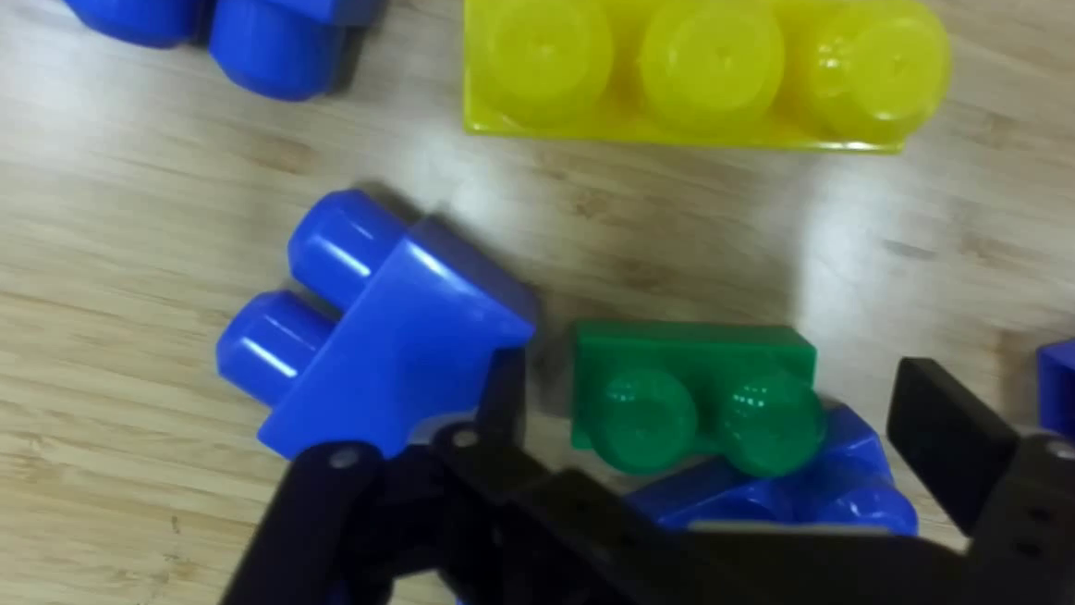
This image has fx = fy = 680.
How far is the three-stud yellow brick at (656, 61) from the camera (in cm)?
12.1
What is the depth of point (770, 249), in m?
0.186
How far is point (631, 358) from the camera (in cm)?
16.8
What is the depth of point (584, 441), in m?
0.174
